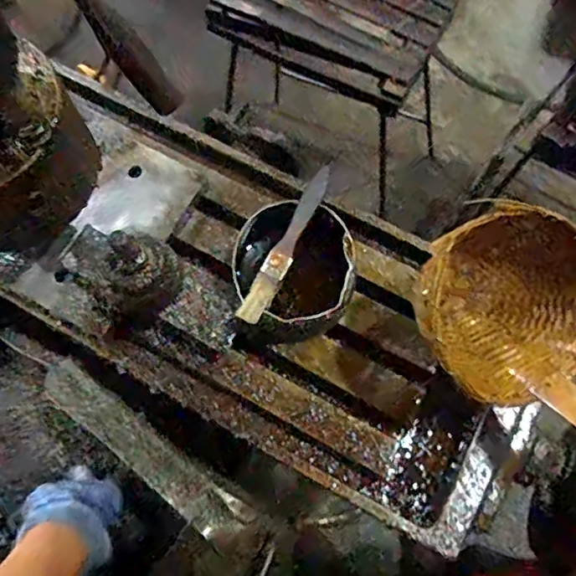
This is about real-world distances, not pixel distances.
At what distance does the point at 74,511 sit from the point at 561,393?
0.406 metres

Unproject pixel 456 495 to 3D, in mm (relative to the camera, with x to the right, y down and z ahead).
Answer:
(136, 167, 448)

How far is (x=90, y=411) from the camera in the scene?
17.58 inches

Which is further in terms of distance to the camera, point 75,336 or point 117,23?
point 117,23

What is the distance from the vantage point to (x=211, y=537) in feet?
1.373

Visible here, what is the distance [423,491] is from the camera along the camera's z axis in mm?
453

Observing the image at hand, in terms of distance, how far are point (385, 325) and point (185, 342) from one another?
0.177 metres

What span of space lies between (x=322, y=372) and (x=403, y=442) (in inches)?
3.52

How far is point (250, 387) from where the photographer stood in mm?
473

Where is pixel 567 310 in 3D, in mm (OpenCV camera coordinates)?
(210, 17, 417)

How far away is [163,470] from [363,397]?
0.175 m

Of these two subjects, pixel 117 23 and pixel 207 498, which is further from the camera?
pixel 117 23

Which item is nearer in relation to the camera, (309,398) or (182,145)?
(309,398)

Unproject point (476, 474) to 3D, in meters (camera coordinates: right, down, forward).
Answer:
(0.153, 0.151, 0.450)

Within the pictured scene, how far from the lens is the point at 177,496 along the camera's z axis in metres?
0.427

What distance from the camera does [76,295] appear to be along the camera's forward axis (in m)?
0.487

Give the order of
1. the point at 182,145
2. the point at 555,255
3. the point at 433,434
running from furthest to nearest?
the point at 182,145 → the point at 433,434 → the point at 555,255

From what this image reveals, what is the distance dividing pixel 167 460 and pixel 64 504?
121 millimetres

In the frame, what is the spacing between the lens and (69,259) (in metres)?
0.478

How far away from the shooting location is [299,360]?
483mm

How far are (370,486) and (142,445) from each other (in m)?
0.188

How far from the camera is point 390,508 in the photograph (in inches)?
17.67

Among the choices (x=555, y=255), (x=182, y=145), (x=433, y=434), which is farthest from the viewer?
(x=182, y=145)
